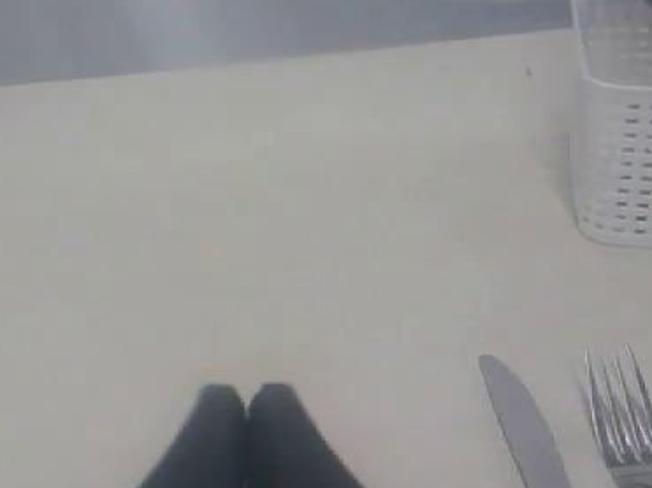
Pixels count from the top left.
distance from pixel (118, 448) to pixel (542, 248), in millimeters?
roughly 238 millimeters

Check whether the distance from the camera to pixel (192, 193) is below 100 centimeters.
yes

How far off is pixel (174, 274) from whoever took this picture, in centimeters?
roughly 45.6 centimeters

